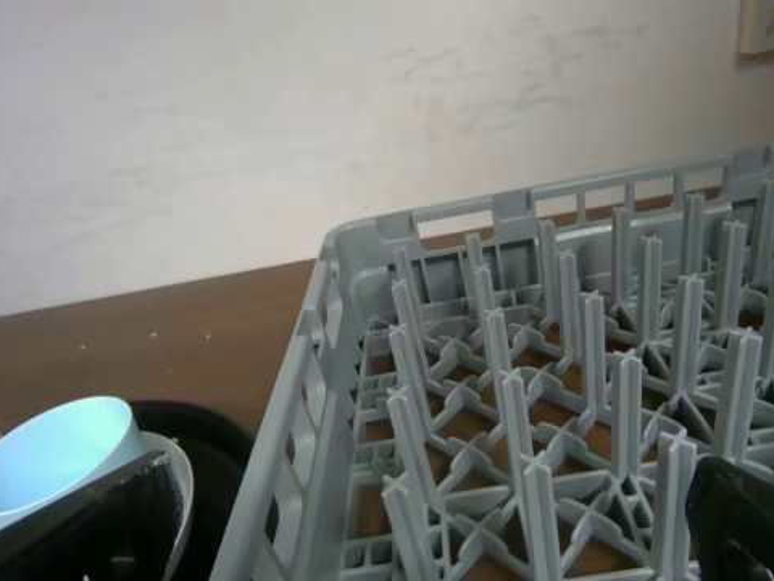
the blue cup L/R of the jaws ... left
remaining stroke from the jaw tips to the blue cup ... 15.3 centimeters
